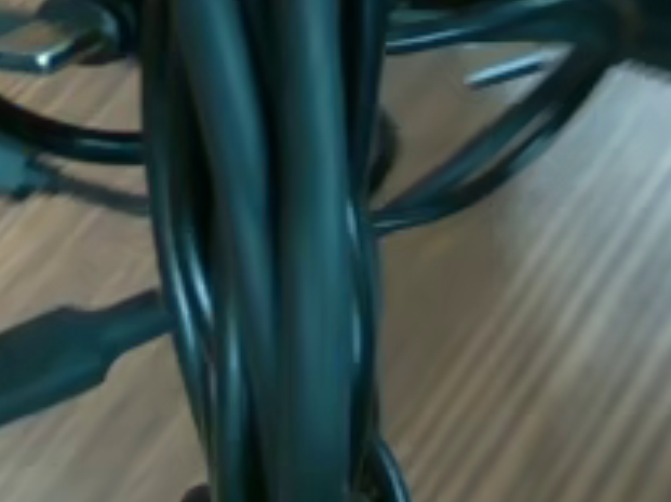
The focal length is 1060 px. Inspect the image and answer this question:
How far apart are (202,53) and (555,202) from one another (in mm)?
219

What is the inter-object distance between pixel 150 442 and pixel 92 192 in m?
0.063

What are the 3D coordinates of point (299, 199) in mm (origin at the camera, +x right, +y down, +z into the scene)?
(-3, -4, 74)

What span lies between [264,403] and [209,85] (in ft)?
0.077

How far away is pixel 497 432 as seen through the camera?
0.269 m

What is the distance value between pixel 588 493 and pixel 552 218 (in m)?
0.071

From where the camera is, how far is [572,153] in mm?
289

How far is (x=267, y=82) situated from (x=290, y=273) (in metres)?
0.015

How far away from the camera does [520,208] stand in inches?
11.14

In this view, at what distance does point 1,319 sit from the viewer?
254 millimetres

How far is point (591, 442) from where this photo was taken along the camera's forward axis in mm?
272

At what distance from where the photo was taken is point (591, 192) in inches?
11.32

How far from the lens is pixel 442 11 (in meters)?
0.168

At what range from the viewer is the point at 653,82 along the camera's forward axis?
29.8 cm

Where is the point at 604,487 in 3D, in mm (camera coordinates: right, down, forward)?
(67, 58, 270)

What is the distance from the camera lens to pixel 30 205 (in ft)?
0.856

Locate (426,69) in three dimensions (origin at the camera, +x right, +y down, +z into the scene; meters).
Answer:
(0.024, -0.050, 0.287)

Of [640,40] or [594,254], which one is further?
[594,254]
